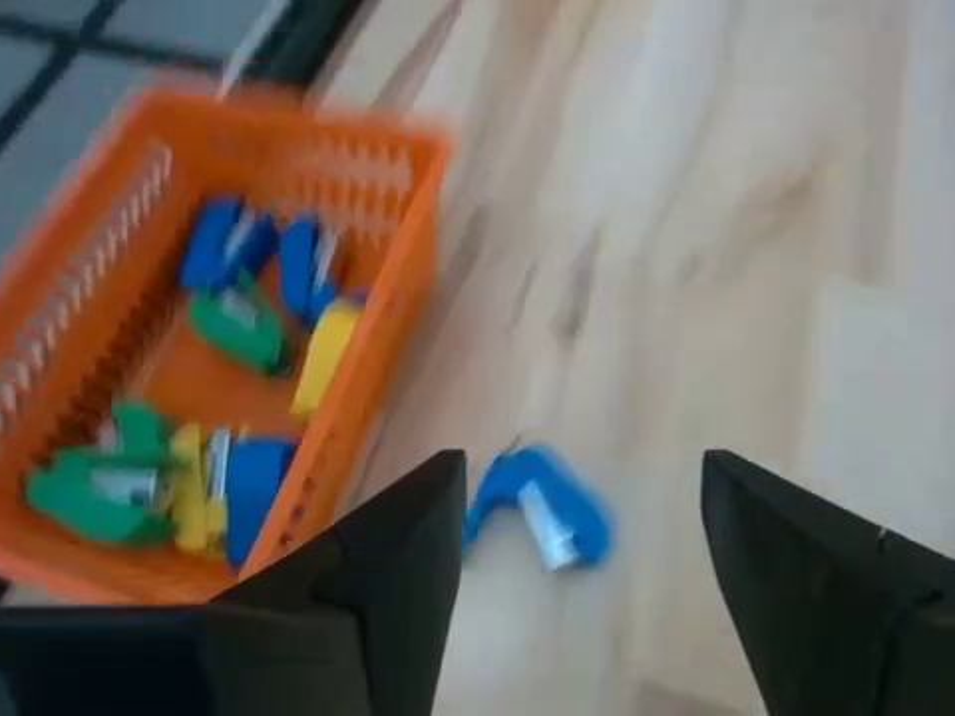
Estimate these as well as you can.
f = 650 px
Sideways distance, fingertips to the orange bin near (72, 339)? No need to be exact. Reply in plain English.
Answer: To line the gripper up with the orange bin near (72, 339), it needs to move 0.16 metres to the left.
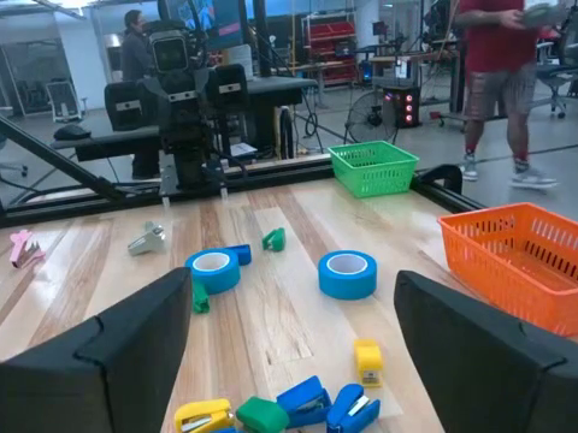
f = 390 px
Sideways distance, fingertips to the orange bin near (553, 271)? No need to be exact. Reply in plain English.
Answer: To line the gripper up with the orange bin near (553, 271), it needs to move 0.29 metres to the right.
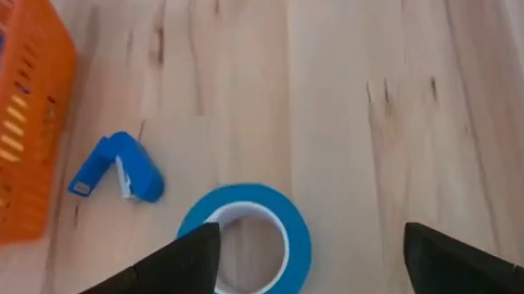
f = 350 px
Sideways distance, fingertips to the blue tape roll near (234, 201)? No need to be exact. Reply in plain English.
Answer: To line the gripper up with the blue tape roll near (234, 201), it needs to move 0.03 metres to the left.
